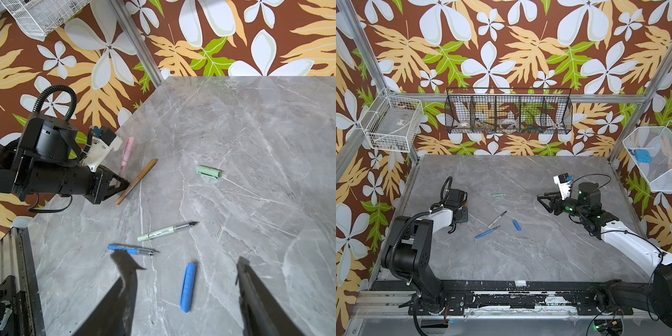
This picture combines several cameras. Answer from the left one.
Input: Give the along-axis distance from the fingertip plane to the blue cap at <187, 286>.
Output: 10.9 cm
